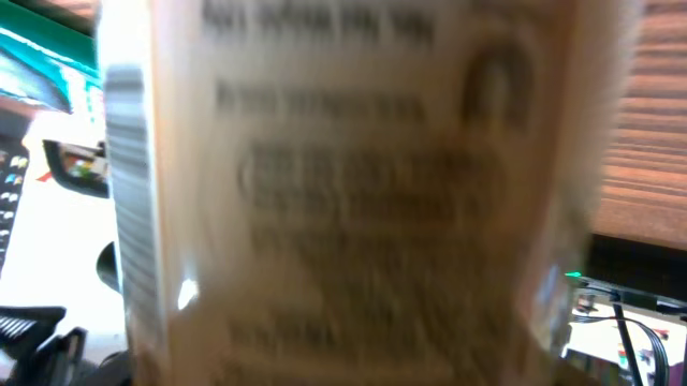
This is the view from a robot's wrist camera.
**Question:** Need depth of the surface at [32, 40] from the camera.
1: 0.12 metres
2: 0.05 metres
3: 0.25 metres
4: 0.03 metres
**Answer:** 1

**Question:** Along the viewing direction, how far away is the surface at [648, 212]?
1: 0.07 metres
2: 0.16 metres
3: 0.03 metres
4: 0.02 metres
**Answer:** 2

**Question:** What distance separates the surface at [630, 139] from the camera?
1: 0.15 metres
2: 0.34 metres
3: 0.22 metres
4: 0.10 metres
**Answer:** 4

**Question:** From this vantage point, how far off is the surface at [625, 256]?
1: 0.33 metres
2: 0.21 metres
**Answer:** 2

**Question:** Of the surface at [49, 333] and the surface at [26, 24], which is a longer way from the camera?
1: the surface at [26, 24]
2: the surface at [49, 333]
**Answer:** 2

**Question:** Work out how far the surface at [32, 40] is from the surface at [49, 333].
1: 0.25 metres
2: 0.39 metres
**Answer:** 2

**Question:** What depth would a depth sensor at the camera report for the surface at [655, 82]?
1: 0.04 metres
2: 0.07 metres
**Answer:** 2

